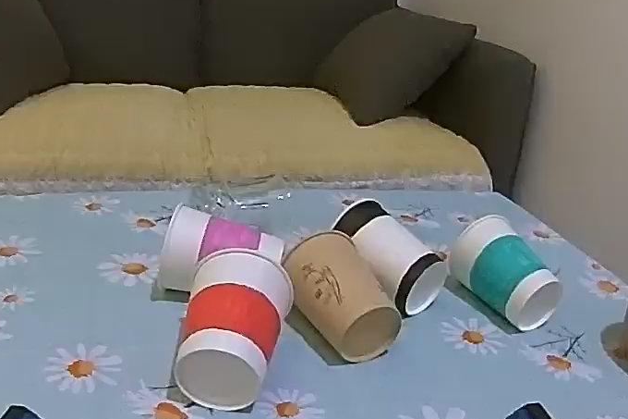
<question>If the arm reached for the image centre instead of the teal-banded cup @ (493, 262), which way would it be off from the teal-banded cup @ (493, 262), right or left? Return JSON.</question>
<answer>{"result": "left"}</answer>
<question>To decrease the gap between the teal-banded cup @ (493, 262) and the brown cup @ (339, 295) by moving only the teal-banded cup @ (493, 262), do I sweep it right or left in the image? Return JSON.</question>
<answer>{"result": "left"}</answer>
